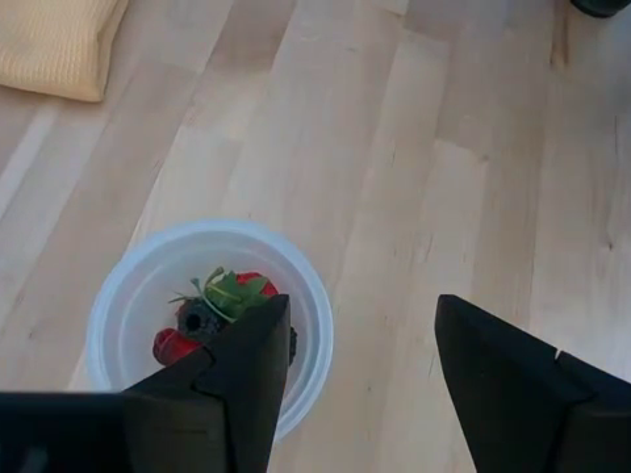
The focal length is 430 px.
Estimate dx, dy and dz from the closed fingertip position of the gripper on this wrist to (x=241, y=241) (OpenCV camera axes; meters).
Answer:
(-0.047, -0.018, 0.103)

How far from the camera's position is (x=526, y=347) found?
7.5 centimetres

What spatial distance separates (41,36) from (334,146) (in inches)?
8.48

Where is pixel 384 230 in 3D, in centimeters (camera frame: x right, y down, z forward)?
(5.1, -0.4, 31.3)

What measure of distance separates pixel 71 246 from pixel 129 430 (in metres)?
0.276

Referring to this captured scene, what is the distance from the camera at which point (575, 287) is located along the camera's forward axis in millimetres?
326

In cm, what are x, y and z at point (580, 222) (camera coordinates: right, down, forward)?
(21.6, -1.1, 34.5)

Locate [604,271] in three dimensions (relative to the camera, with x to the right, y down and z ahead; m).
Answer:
(0.229, 0.028, 0.334)

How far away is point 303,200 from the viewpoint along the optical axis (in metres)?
0.309

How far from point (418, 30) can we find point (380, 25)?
3.5 centimetres

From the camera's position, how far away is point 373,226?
0.312m

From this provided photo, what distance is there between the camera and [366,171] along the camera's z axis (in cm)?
32.6

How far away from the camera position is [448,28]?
1.268 feet

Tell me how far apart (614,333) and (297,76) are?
31.5cm

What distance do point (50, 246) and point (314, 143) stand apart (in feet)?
0.635

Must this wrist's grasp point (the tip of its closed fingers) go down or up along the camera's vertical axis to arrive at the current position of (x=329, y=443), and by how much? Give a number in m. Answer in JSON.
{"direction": "down", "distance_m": 0.108}

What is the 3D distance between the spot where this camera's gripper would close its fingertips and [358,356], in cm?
18.3

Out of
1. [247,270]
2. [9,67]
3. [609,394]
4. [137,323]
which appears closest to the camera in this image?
[609,394]

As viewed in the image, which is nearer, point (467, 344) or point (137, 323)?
point (467, 344)

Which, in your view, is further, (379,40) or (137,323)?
(379,40)

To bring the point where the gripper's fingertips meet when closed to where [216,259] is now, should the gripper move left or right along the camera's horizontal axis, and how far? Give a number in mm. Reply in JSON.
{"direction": "left", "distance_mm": 61}

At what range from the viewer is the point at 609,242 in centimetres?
34.4

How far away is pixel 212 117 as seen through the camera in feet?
1.043

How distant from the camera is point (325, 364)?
0.631ft

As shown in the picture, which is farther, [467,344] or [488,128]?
[488,128]

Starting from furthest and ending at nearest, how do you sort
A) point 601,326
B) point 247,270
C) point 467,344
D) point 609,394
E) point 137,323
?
point 601,326, point 247,270, point 137,323, point 467,344, point 609,394

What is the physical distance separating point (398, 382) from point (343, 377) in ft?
0.123
